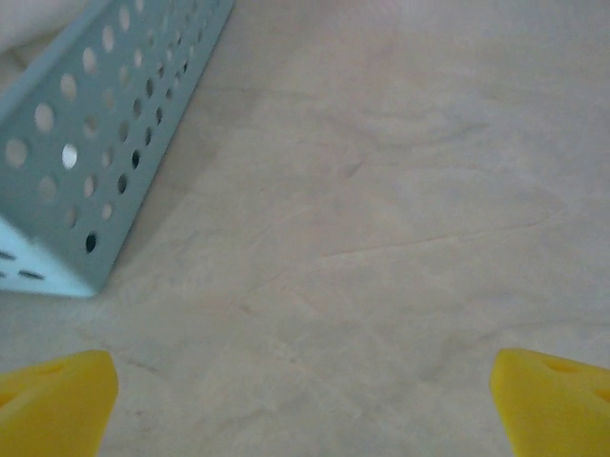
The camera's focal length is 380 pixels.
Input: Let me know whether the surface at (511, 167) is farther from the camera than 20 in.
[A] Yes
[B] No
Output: [B] No
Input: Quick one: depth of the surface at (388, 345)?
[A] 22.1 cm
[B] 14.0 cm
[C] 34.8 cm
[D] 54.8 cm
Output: [B] 14.0 cm
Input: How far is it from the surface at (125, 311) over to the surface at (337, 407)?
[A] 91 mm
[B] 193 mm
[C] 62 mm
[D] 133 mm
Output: [A] 91 mm
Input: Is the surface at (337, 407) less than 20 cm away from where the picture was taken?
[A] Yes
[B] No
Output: [A] Yes
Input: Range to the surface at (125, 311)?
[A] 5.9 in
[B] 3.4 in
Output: [A] 5.9 in
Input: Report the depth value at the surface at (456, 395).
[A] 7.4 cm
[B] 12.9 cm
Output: [B] 12.9 cm
